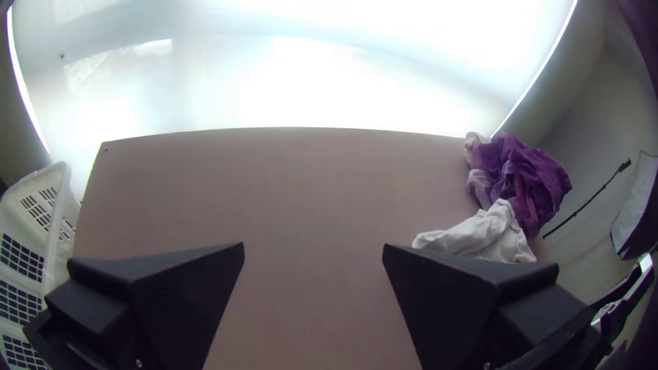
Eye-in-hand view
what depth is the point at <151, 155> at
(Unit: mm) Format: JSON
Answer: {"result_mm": 360}
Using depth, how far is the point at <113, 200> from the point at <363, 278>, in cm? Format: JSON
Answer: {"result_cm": 42.5}
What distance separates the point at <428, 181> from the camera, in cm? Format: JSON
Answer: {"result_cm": 49.2}
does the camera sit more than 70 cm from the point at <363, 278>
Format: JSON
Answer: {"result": false}
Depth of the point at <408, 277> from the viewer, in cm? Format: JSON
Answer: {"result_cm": 8.3}
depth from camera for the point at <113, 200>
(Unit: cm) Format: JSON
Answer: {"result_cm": 29.1}
